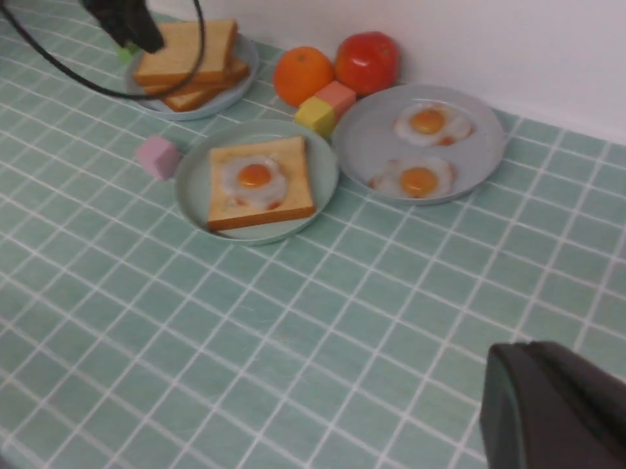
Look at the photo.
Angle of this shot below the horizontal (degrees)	51
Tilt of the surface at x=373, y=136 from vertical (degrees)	87
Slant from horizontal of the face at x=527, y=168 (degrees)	0
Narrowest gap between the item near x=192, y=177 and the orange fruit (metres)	0.03
